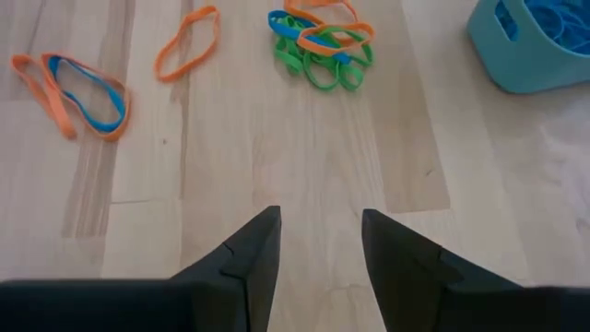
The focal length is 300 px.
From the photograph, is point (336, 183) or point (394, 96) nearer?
point (336, 183)

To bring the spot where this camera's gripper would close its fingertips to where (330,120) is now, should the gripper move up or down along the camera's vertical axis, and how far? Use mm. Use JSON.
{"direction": "up", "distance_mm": 54}

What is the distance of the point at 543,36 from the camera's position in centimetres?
19.4

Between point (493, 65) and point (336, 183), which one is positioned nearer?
point (336, 183)

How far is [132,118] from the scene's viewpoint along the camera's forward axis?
8.46 inches

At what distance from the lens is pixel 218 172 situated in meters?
0.207

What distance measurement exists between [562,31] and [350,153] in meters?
0.202

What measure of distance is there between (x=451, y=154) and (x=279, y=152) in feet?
0.429

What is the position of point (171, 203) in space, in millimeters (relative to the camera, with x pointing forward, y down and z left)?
(198, 24, 83)

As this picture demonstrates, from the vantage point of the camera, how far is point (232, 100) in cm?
22.6

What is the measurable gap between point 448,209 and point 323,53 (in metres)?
0.147

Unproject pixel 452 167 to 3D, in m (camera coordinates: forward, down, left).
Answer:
(0.224, 0.000, -0.118)

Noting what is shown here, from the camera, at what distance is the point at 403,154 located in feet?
0.734

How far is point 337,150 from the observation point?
22.0 cm

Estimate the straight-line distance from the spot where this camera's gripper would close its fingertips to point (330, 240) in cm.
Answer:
9.5

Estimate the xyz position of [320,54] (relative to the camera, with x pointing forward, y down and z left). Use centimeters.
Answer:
(22.8, -8.6, -1.9)

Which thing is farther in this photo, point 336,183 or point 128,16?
point 128,16

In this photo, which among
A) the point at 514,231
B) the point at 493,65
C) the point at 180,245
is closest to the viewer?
the point at 180,245

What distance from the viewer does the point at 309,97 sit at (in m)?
0.233

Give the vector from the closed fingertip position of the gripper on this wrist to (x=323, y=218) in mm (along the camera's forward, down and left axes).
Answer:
(94, 16, -8)

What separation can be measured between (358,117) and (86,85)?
0.206 m

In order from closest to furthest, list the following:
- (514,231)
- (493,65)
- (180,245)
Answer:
(180,245) < (514,231) < (493,65)

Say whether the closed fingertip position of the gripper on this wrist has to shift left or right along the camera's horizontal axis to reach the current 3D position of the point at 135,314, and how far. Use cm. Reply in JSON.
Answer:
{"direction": "left", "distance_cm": 3.0}

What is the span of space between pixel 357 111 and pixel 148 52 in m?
0.170

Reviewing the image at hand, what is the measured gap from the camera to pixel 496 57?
0.773 feet

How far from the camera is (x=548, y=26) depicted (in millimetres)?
243

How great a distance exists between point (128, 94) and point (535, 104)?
32.7cm
